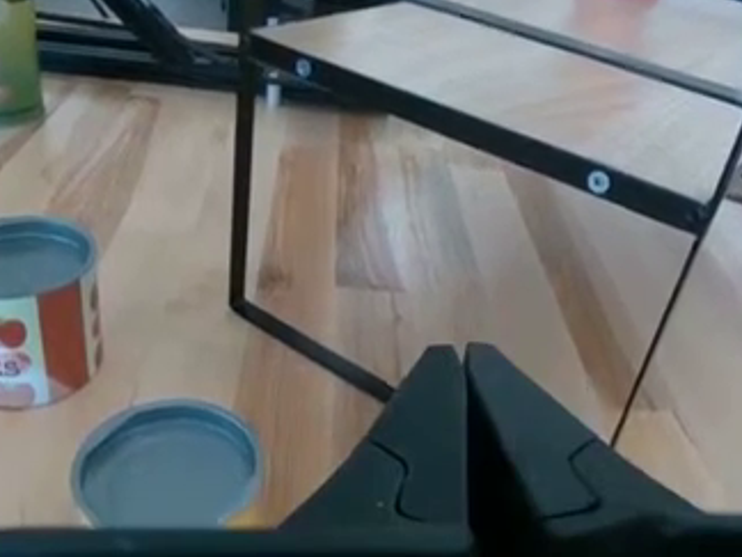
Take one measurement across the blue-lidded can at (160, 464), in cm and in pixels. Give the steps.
Real size ≈ 6.4 cm
Opposite edges: (74, 464), (262, 464)
Size in the image = 262 - 74 = 188 px
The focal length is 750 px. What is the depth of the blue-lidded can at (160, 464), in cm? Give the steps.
Distance from the camera = focal length × real size / size in the image = 750 × 6.4 / 188 = 25.5 cm
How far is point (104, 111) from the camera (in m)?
0.591
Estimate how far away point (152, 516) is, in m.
0.247
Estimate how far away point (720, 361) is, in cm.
41.0
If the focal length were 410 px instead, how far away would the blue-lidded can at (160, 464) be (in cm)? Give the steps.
Distance from the camera = focal length × real size / size in the image = 410 × 6.4 / 188 = 14.0 cm
